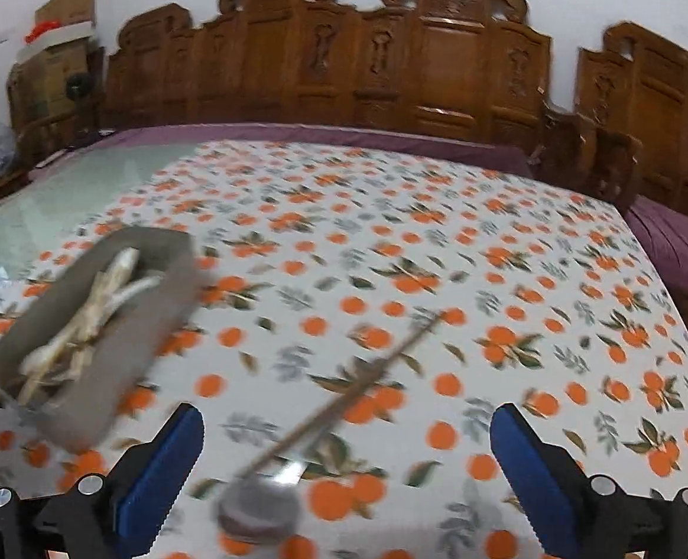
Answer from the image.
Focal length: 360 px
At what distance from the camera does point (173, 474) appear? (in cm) Somewhere near 8.3cm.
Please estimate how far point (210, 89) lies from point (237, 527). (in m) roughly 1.625m
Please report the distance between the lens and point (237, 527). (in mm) About 163mm.
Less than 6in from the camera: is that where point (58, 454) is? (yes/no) No
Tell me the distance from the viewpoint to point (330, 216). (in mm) I'd estimate 443mm.
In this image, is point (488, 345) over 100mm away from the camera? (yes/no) Yes
